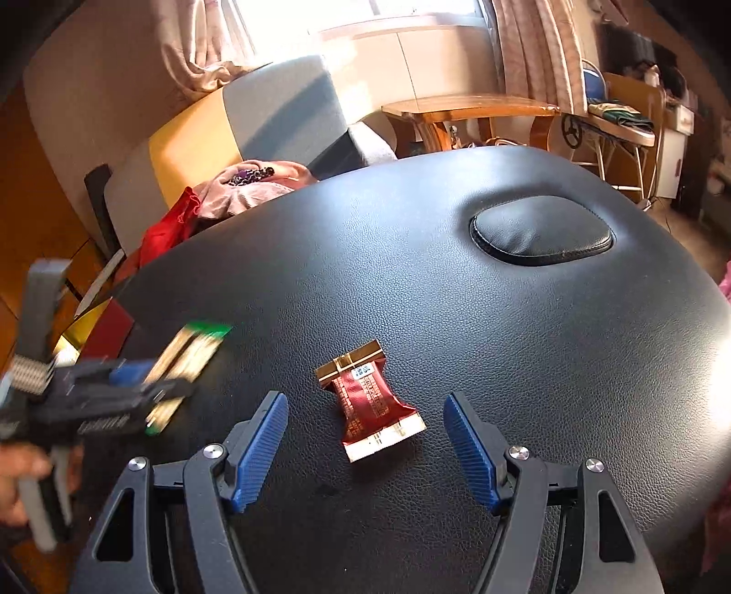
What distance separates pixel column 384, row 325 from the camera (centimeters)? 19.1
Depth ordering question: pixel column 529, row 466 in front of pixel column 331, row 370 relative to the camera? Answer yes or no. yes
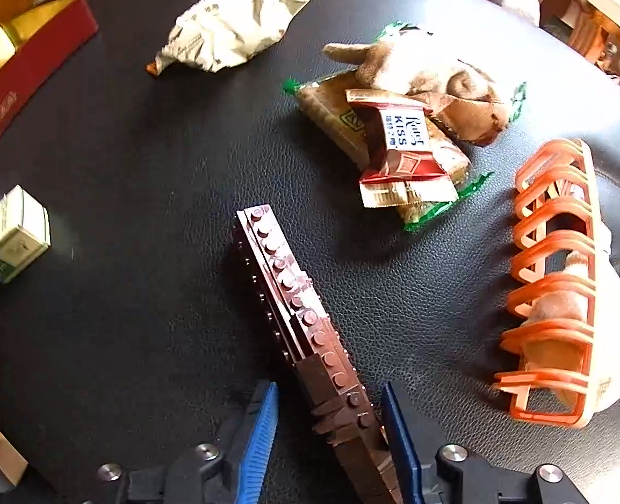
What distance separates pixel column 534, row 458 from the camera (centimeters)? 10.8
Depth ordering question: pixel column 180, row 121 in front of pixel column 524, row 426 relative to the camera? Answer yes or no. no
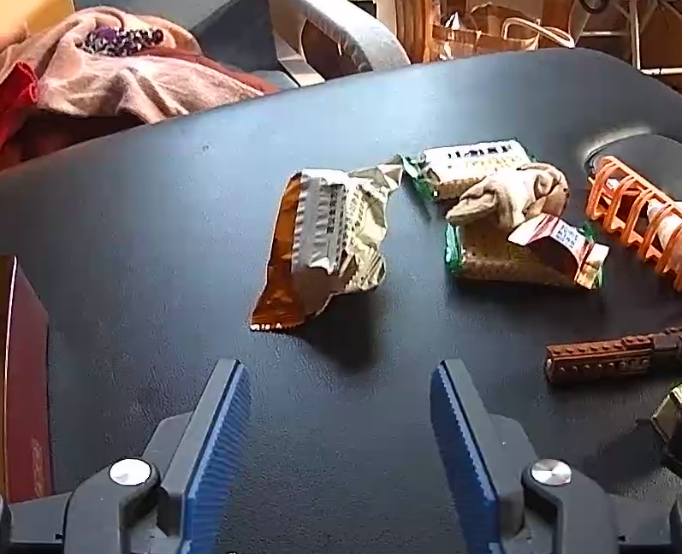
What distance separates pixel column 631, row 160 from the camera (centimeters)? 43.8
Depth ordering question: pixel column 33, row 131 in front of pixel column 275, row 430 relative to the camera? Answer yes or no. no
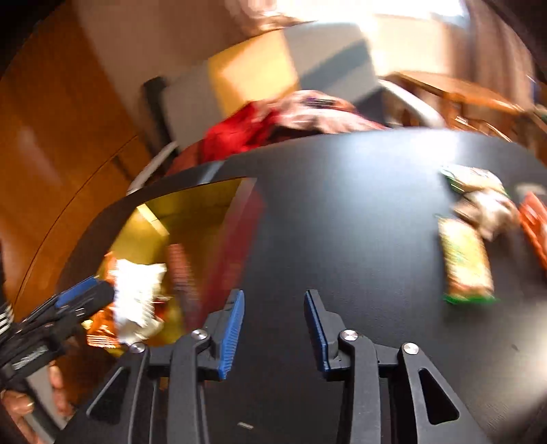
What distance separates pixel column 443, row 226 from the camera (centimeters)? 17.3
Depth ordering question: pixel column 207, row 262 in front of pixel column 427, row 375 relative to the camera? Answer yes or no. no
